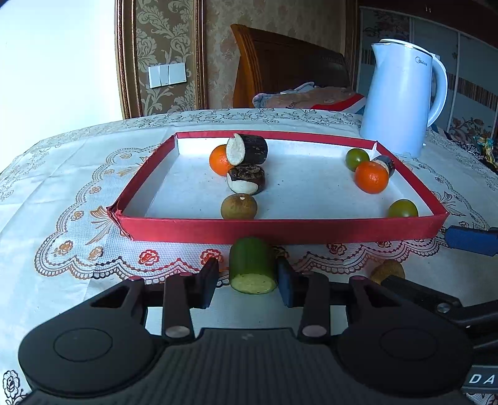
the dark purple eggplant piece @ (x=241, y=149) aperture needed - 3cm.
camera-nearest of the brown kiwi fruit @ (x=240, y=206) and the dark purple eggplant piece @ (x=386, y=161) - The brown kiwi fruit.
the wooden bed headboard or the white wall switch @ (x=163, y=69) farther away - The wooden bed headboard.
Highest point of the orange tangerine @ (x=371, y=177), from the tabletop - 3cm.
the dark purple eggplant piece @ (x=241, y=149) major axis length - 4cm.
